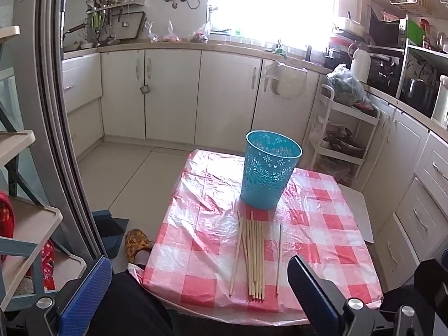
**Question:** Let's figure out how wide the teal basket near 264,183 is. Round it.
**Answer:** Approximately 11cm.

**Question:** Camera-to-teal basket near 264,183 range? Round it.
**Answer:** Approximately 47cm.

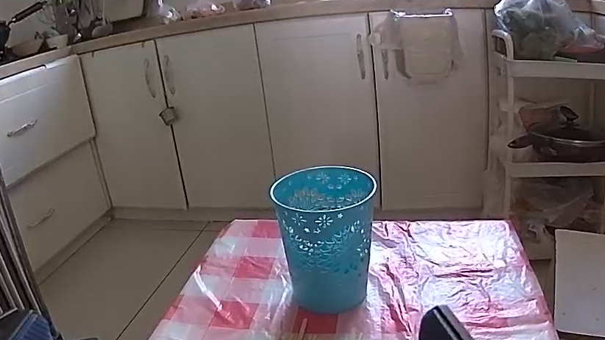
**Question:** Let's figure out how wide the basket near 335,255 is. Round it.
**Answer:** Approximately 11cm.

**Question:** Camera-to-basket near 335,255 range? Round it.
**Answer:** Approximately 52cm.

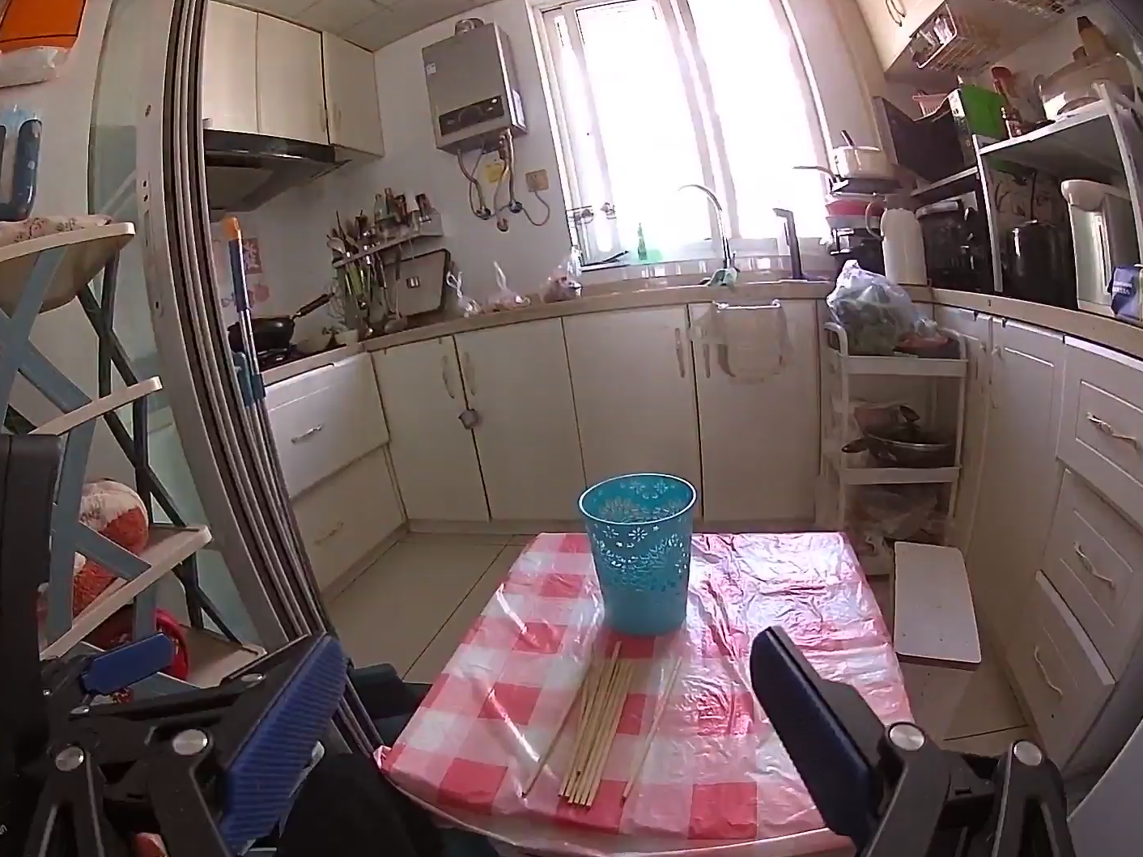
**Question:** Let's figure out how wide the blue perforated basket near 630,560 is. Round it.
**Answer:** Approximately 11cm.

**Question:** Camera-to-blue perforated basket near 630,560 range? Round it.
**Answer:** Approximately 52cm.

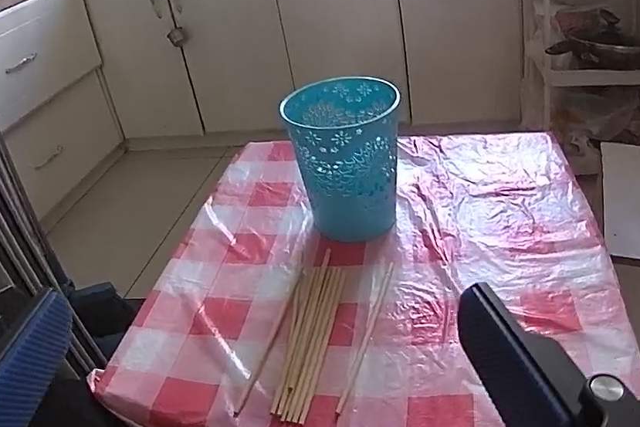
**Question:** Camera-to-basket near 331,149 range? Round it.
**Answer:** Approximately 47cm.

